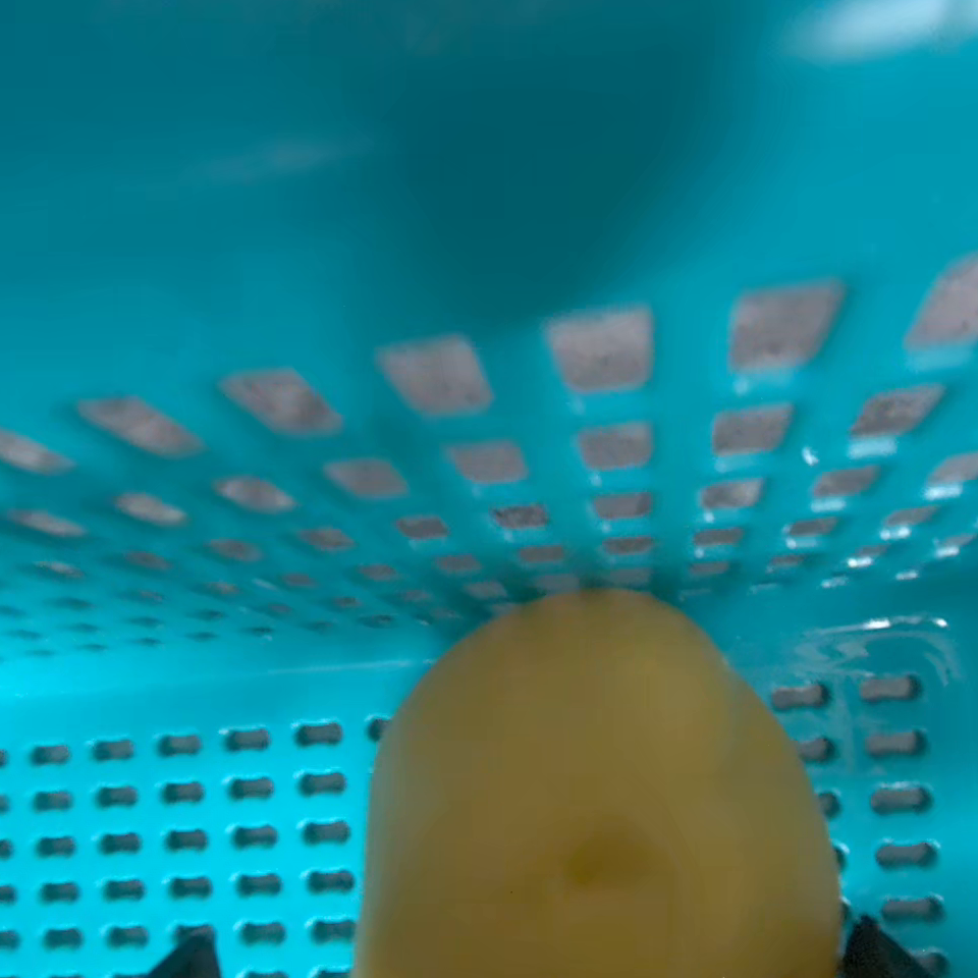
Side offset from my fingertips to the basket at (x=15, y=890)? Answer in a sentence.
It's 4.4 inches to the left.
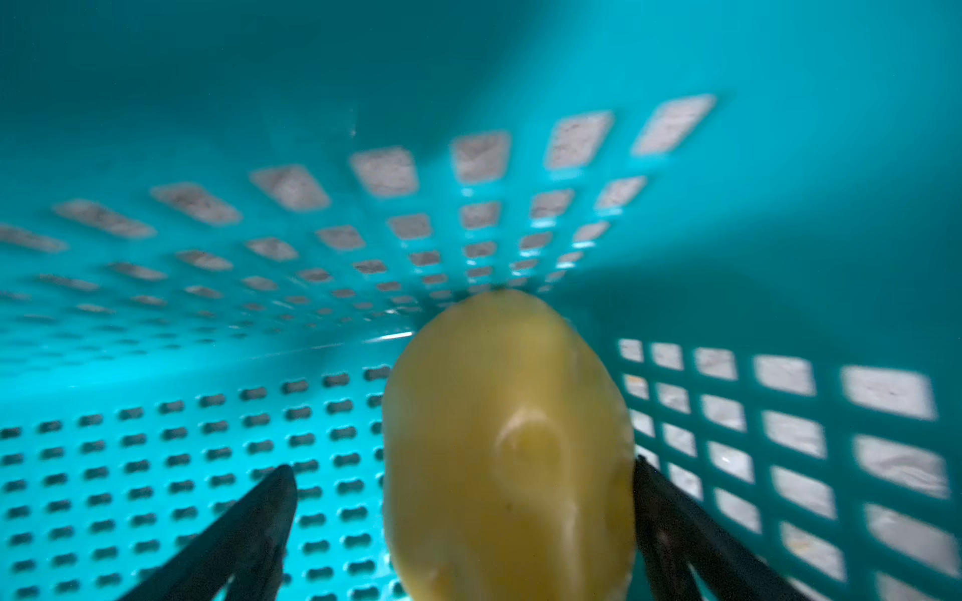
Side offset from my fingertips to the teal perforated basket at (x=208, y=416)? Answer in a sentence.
It's 3.6 inches to the left.
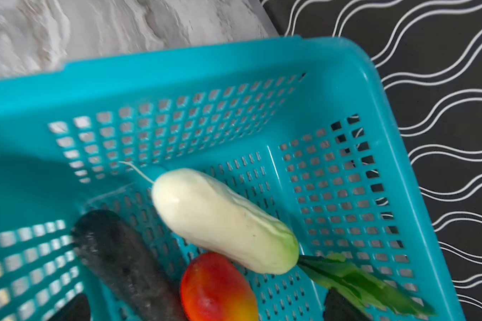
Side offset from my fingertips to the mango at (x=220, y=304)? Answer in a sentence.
It's 0.4 inches to the right.
